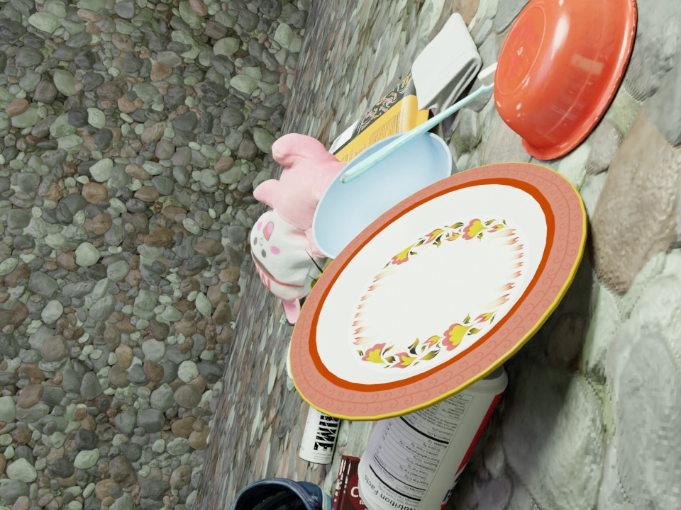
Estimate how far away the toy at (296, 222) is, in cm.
77.3
